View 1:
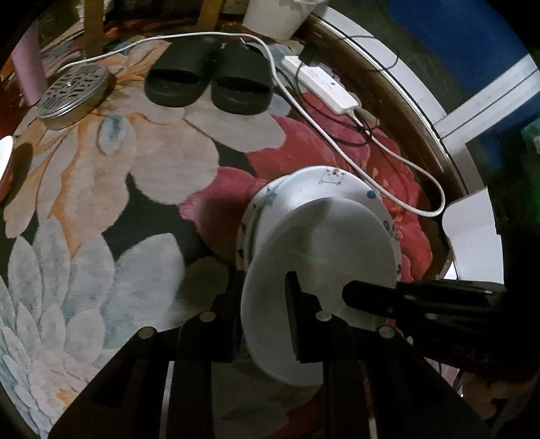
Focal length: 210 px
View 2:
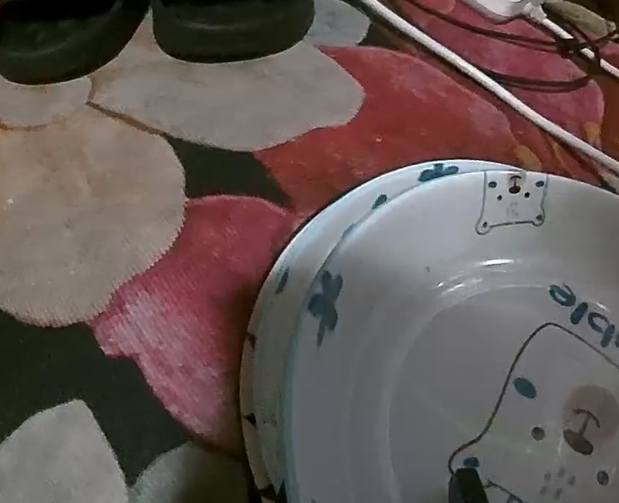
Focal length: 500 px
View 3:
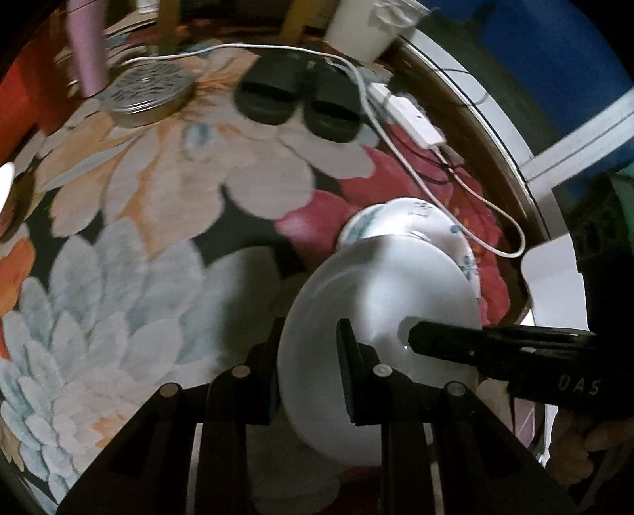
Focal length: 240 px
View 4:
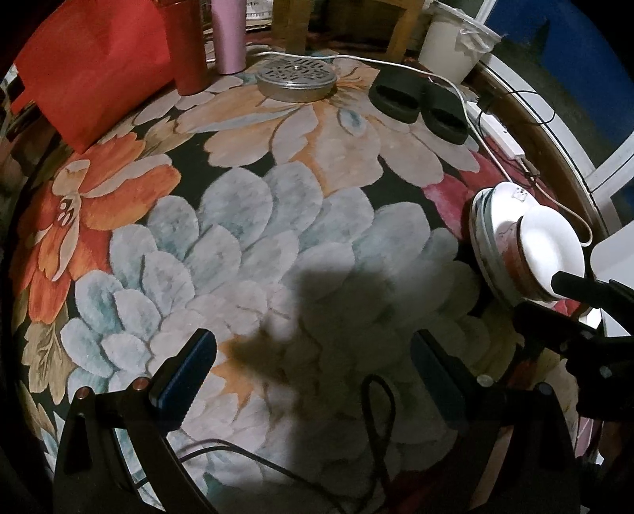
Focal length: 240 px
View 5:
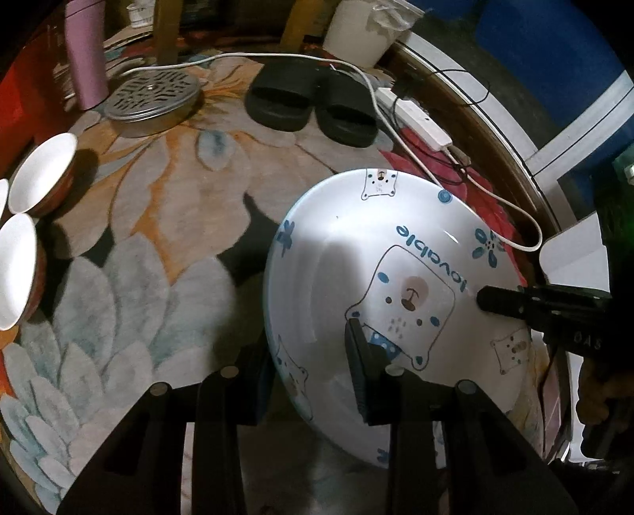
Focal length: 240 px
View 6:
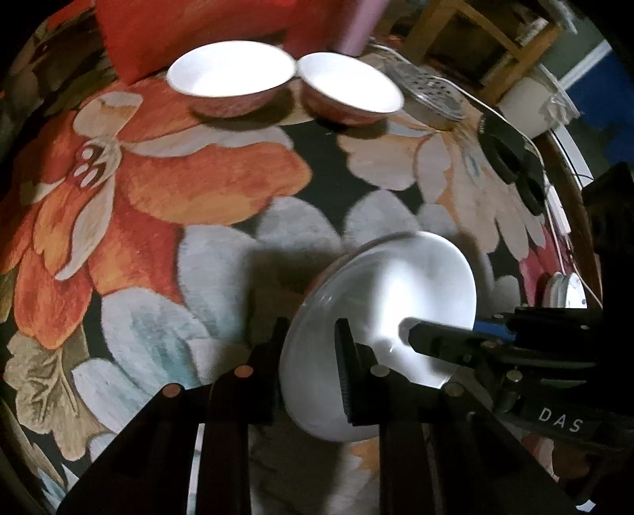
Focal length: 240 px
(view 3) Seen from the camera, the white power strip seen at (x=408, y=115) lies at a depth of 40.0 cm.
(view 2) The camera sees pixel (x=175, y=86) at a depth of 25.8 cm.
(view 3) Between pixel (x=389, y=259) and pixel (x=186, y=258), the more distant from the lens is pixel (x=186, y=258).
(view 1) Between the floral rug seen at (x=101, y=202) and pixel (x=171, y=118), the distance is 14.4 cm.
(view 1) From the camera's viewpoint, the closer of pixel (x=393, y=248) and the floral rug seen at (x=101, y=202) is the floral rug seen at (x=101, y=202).
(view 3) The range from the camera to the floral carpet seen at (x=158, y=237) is 20.5 cm.
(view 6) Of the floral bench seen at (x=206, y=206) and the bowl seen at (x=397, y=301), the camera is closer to the bowl.
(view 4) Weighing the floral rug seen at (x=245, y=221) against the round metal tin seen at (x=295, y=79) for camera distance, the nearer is the floral rug.
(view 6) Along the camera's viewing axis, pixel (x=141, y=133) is 16.1 cm out.
